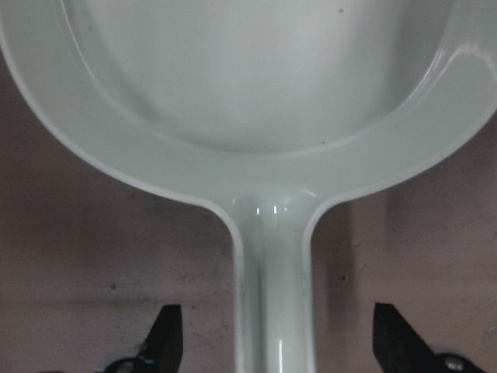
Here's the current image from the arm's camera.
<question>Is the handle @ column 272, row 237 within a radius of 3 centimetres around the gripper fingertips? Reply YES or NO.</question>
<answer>NO</answer>
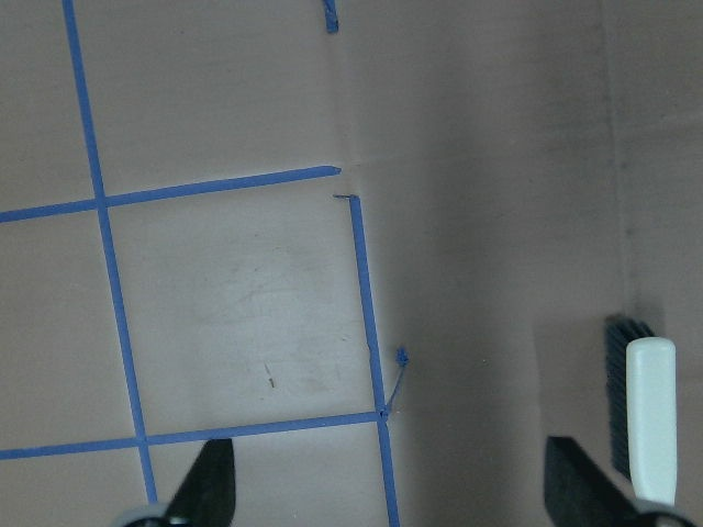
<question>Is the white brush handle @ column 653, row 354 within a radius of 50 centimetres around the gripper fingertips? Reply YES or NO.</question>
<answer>YES</answer>
